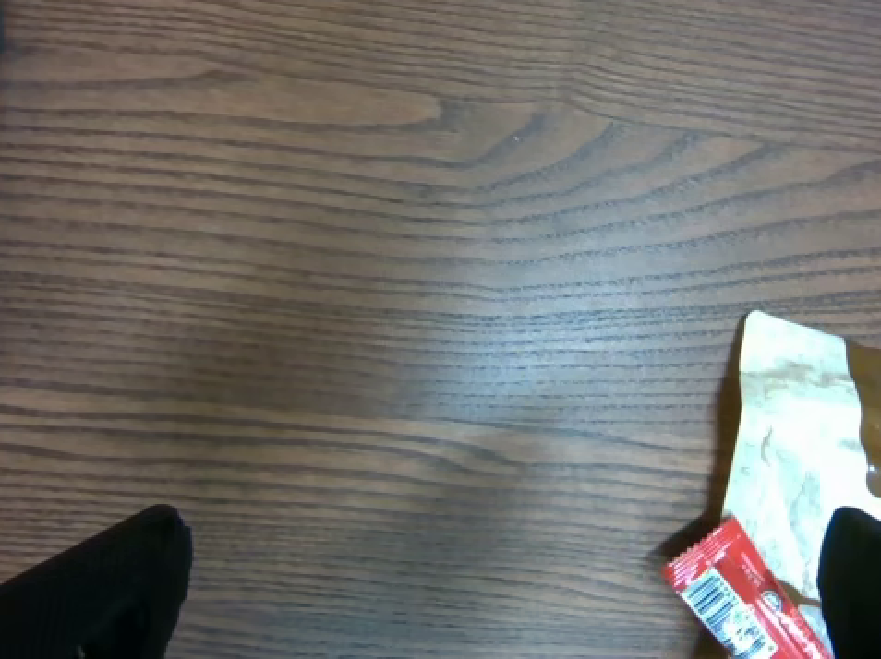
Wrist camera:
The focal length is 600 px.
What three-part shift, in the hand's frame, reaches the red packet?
Looks like 81 millimeters to the right, 102 millimeters down and 80 millimeters forward.
